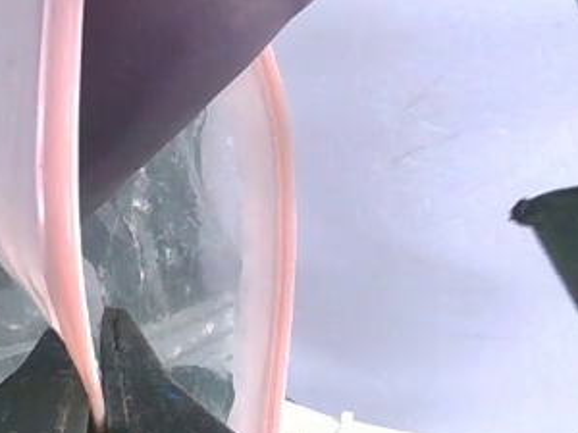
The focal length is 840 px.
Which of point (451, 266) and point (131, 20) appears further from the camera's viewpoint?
point (451, 266)

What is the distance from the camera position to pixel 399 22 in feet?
2.65

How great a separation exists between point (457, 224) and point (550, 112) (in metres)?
0.12

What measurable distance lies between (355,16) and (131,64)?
0.71 meters

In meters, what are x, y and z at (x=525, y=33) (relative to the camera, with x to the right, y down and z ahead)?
(0.197, -0.158, 0.777)

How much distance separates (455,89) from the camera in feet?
2.62

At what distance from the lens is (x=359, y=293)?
2.797ft

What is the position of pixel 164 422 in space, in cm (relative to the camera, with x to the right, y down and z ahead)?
(-1.4, 2.3, 9.0)

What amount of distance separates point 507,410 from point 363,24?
38.2cm

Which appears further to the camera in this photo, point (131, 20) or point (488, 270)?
point (488, 270)

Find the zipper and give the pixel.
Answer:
[29, 99]

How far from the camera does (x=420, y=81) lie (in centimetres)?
80.8

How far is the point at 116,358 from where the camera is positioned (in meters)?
0.11

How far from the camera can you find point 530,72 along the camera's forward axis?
2.556 feet

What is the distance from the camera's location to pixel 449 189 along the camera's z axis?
31.92 inches

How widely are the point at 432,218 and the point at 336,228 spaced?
9.2cm

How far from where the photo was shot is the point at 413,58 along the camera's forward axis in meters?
0.81
